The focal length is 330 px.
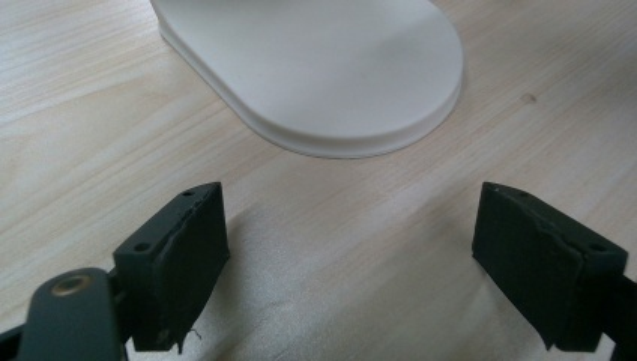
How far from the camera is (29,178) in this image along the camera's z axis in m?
0.12

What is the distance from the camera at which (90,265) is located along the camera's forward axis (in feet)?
0.34

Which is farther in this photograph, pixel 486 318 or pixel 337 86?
pixel 337 86

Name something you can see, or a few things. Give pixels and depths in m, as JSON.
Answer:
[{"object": "table", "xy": [90, 136], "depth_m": 0.130}]

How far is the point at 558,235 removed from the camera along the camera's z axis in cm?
6.5

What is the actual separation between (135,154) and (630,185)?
186mm

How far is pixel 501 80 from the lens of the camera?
144mm

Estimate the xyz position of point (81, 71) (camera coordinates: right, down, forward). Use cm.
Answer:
(-10.7, -5.0, 14.7)

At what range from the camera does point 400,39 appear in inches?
5.65

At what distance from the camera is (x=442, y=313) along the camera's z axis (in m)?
0.10

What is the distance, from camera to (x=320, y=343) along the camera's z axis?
0.10m

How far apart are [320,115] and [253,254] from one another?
2.23 inches

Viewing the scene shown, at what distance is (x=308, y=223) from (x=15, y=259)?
9.6 centimetres

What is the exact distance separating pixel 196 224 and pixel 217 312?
39mm

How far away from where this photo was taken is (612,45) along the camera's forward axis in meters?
0.15

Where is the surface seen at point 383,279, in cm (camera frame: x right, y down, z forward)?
(2.1, 3.1, 10.4)

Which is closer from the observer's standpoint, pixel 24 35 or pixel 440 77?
pixel 440 77

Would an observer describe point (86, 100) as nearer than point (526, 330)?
No
